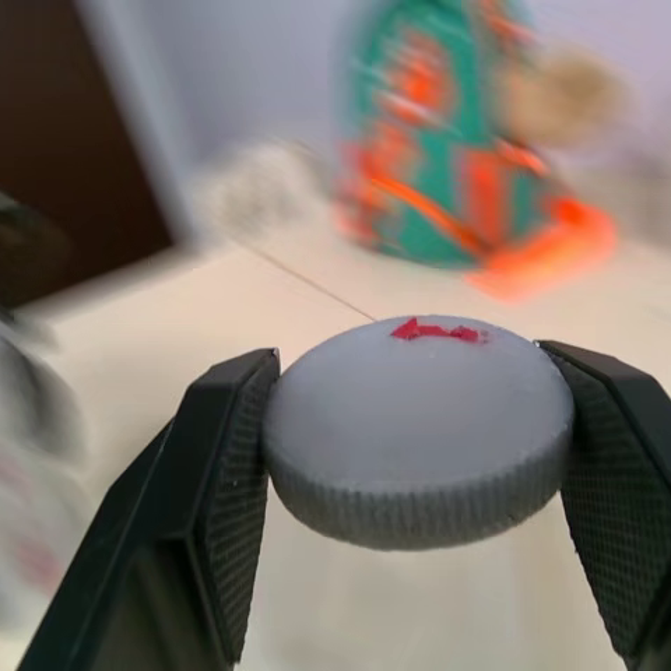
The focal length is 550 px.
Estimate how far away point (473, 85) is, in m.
0.471
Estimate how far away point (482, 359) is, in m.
0.092
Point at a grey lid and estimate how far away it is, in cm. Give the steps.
Location: (417, 434)
Endpoints: (264, 432), (571, 432)
Size in the image = 571 - 264 = 307 px
Actual size ≈ 4.4 cm
Depth = focal length * actual size / size in the image = 550 * 4.4 / 307 = 7.9 cm
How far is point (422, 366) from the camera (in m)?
0.092
